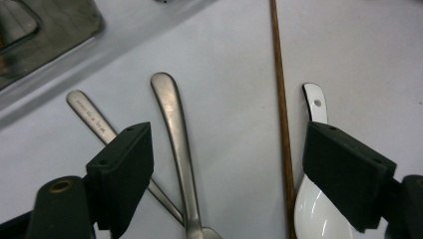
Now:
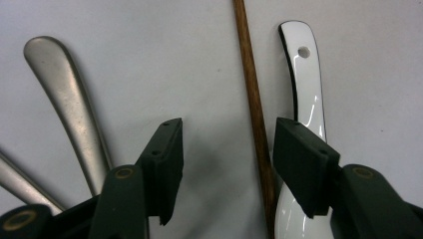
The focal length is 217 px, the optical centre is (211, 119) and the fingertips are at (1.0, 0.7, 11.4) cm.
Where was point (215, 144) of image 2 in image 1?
[256, 154]
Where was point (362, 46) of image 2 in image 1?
[353, 104]
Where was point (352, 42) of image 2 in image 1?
[347, 100]
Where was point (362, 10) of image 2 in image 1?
[353, 82]
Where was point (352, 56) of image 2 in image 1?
[347, 109]
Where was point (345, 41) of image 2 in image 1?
[342, 99]
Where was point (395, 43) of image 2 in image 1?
[373, 104]
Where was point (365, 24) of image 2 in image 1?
[355, 90]
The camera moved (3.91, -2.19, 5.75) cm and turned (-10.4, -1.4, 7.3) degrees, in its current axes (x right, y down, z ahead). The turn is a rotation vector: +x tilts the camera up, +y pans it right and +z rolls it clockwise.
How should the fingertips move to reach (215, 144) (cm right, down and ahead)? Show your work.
Same point in image 1: (256, 154)
Lens distortion: small
With the camera's turn undone = (256, 154) rotated by (10.4, 1.4, -7.3) degrees = (263, 108)
Parallax in x = 263 - 215 = 48 px
Pixels from centre = 263 - 211 = 52 px
Depth = (focal length * move right - pixels from centre * move ahead) / parallax = (217 * 3.91 - 52 * 5.75) / 48 = (848.47 - 299) / 48 = 549.47 / 48 = 11.4 cm
Right of the camera = (x - centre x) * depth / focal length = (215 - 211) * 11.4 / 217 = 0.2 cm
Down from the camera = (y - centre y) * depth / focal length = (144 - 119) * 11.4 / 217 = 1.3 cm
From the fingertips = (right, down, depth) - fingertips = (0.2, 1.3, 11.4) - (1.0, 0.7, 11.4) = (-0.8, 0.6, 0.0) cm
Would closing now pinch that exact spot? yes
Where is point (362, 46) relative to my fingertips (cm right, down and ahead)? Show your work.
Same point in image 1: (353, 104)
Lens distortion: small
With the camera's turn undone = (353, 104) rotated by (10.4, 1.4, -7.3) degrees = (360, 43)
Parallax in y = 43 - 46 = -3 px, too small to triangulate
Depth: about 12.0 cm
Right of the camera = (x - centre x) * depth / focal length = (362 - 211) * 12.0 / 217 = 8.4 cm
Down from the camera = (y - centre y) * depth / focal length = (46 - 119) * 12.0 / 217 = -4.0 cm
From the fingertips = (right, down, depth) - fingertips = (8.4, -4.0, 12.0) - (1.0, 0.7, 11.4) = (7.4, -4.7, 0.6) cm
Would closing now pinch that exact spot? no
